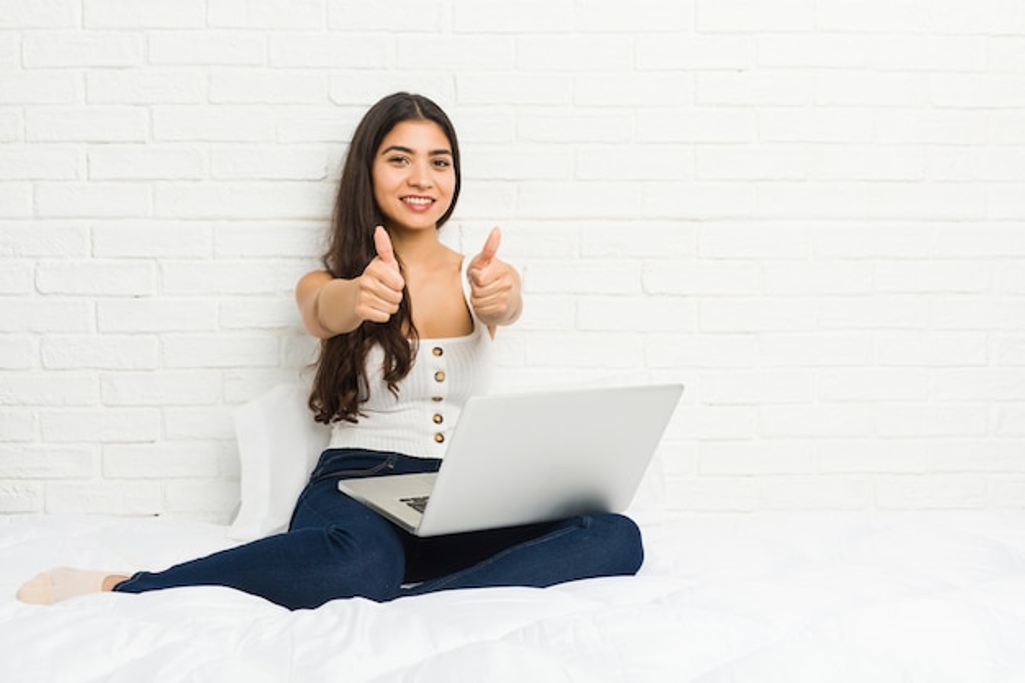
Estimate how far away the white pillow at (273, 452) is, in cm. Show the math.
Endpoints: (280, 384), (276, 534)
Physical size ~ 29.0 cm
Apparent size = sqrt((280 - 276)**2 + (534 - 384)**2) = 150 px
Focal length ~ 1070 px
Distance from the camera = focal length * physical size / apparent size = 1070 * 29.0 / 150 = 206.9 cm
